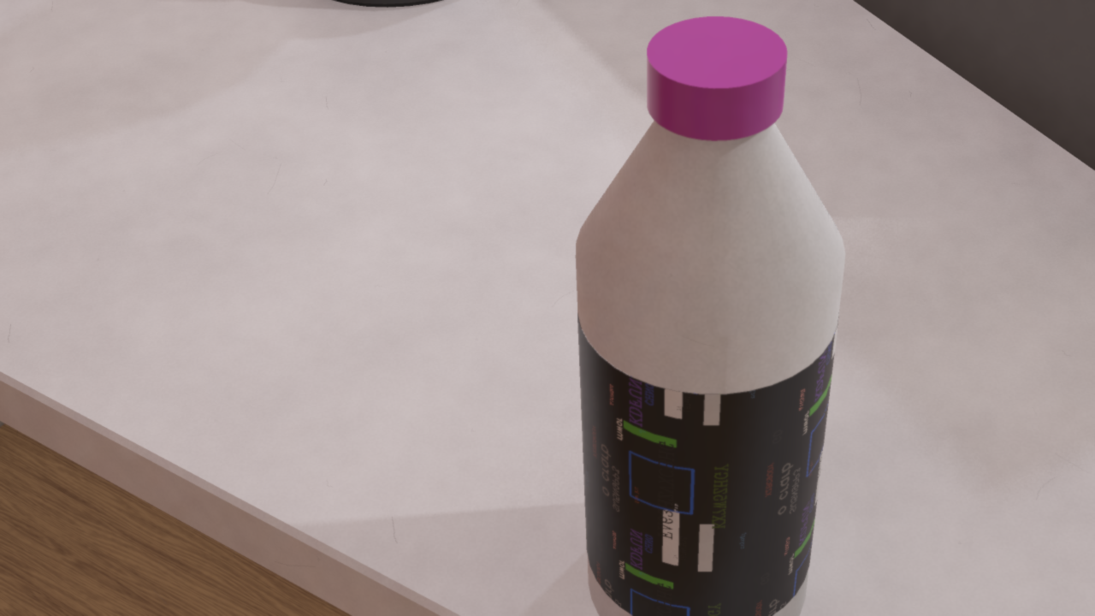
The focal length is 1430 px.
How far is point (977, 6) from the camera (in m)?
0.60
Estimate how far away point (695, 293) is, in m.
0.32
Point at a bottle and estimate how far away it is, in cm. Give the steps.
Location: (706, 341)
Opposite edges: (577, 316), (837, 316)
Size in pixels = 837 - 577 = 260 px
True size ≈ 6.1 cm
Depth = focal length × true size / size in pixels = 1430 × 6.1 / 260 = 33.5 cm
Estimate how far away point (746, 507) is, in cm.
35.5
